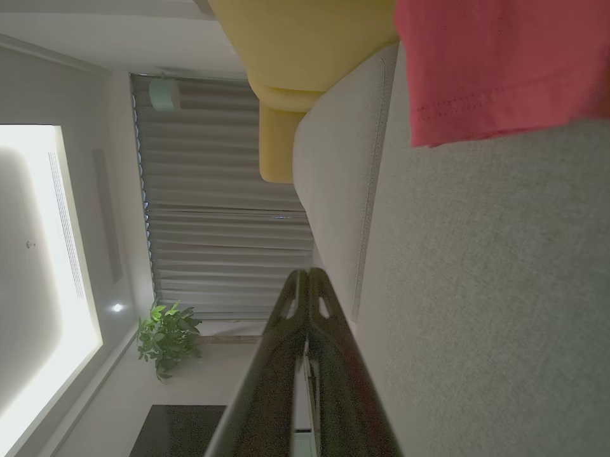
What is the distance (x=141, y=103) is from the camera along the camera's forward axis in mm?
3382

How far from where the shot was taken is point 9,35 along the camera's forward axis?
1.912 m

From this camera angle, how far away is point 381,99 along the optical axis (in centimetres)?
53.4

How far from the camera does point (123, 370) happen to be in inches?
125.53

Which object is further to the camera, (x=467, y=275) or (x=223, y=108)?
(x=223, y=108)

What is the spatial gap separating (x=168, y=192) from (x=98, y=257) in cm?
101.5

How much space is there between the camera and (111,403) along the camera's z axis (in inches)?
108.63

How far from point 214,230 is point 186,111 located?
133.5 cm

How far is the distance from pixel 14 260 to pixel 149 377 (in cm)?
163.9

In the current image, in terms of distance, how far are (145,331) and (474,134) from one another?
12.326 feet

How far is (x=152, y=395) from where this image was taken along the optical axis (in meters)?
2.885

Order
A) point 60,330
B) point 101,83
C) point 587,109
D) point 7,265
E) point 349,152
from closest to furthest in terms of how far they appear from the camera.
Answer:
point 587,109 → point 349,152 → point 7,265 → point 60,330 → point 101,83

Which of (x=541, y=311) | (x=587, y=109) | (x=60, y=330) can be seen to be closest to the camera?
(x=587, y=109)

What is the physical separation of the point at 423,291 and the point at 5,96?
2.969 meters

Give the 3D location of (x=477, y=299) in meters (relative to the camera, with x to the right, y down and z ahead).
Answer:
(0.099, 0.041, 0.176)

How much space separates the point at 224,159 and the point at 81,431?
291.1cm

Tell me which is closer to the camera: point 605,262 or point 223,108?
point 605,262

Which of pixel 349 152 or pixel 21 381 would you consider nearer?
pixel 349 152

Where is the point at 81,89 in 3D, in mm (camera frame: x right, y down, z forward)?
(-2029, -1268, 2888)

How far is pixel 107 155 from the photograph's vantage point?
132.21 inches

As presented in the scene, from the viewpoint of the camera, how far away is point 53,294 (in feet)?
9.053

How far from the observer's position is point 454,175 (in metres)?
0.209

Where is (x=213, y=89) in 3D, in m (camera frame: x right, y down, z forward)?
(-0.957, -1.461, 3.396)
